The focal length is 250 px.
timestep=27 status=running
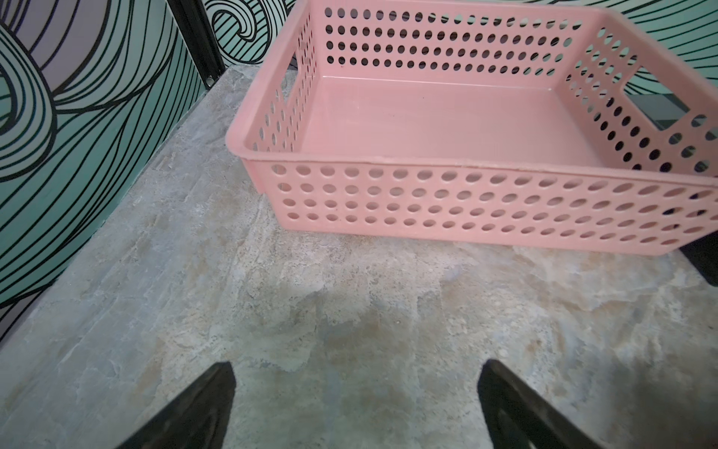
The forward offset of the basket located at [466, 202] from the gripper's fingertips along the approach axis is 0.096 m.
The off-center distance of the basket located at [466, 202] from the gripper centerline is 0.076 m to the right.
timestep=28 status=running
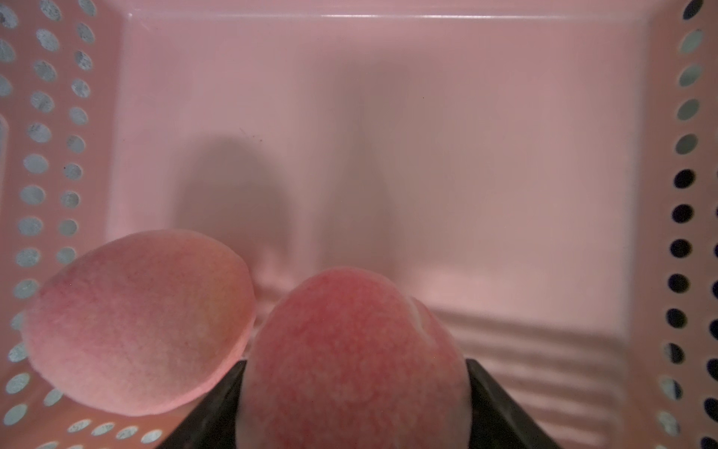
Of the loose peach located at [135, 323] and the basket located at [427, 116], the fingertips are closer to the loose peach.
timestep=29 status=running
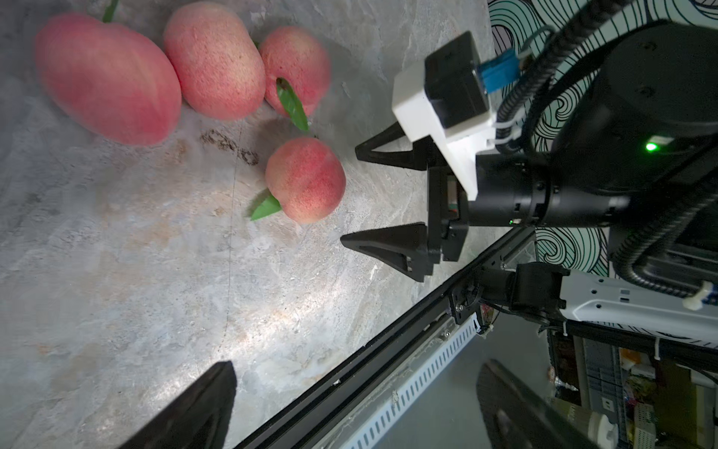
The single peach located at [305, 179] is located 0.173 m from the end effector's fingertips.
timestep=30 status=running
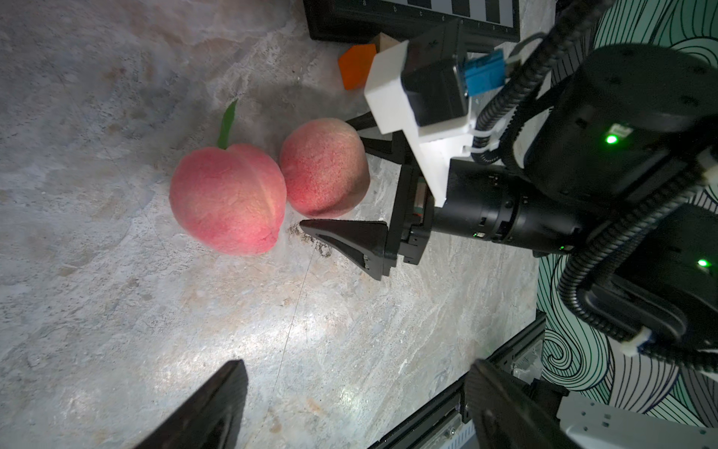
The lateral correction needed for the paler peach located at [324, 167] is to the left.
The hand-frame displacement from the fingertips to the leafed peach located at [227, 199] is 0.082 m to the left, 0.031 m up and 0.090 m forward.
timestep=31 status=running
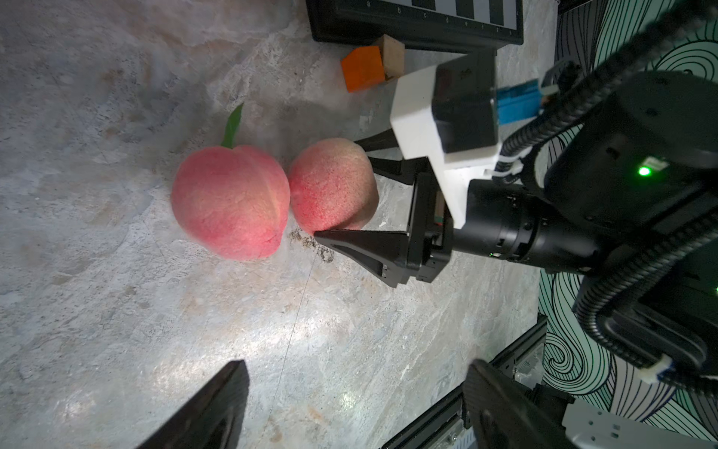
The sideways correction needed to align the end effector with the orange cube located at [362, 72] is 0.009 m to the right.
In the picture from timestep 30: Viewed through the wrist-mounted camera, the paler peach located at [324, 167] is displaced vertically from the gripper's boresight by 0.039 m up.
